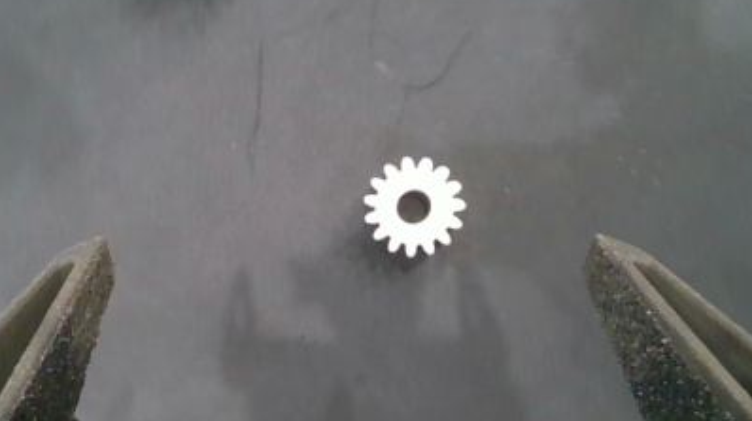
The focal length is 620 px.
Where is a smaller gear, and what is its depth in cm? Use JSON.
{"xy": [420, 185], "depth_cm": 25.7}
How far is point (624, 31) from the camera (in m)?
0.265
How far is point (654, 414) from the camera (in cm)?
10.0
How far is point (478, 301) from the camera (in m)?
0.282
